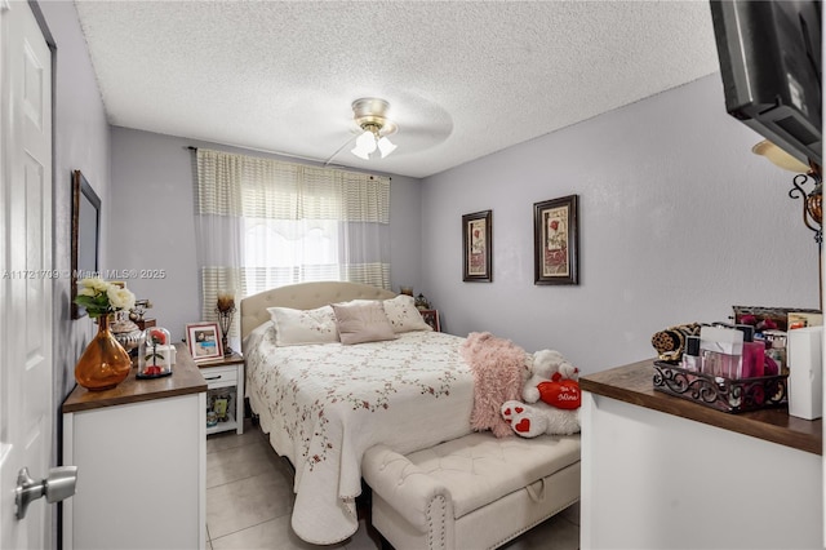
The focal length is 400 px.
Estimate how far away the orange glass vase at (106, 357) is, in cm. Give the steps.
Opposite edges: (103, 314), (103, 390)
True size ≈ 29.3 cm
Size in pixels = 390 - 314 = 76 px
Depth = focal length * true size / size in pixels = 400 * 29.3 / 76 = 154.2 cm
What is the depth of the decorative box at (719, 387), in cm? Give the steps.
Opposite edges: (652, 380), (787, 396)
True size ≈ 28.5 cm
Size in pixels = sqrt((787 - 652)^2 + (396 - 380)^2) = 136 px
Depth = focal length * true size / size in pixels = 400 * 28.5 / 136 = 83.8 cm
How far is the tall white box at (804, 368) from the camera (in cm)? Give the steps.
Opposite edges: (805, 327), (805, 420)
True size ≈ 17.9 cm
Size in pixels = 420 - 327 = 93 px
Depth = focal length * true size / size in pixels = 400 * 17.9 / 93 = 77.0 cm
